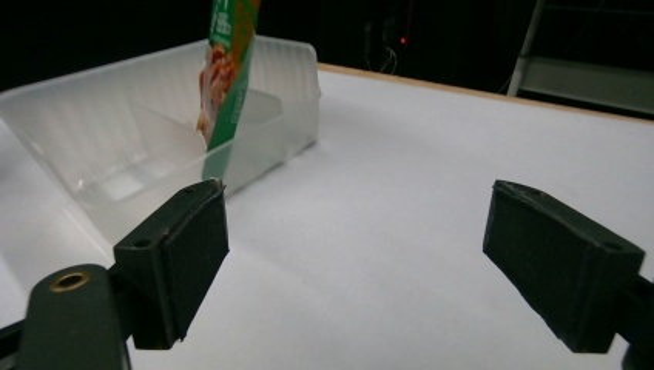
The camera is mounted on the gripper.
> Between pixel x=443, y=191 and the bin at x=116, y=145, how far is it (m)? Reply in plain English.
Around 0.298 m, point to point.
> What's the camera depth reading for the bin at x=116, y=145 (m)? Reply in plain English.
Looks like 0.312 m.
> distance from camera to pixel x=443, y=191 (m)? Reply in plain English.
Roughly 0.276 m from the viewpoint.
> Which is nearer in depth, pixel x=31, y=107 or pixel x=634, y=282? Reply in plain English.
Pixel x=634, y=282.
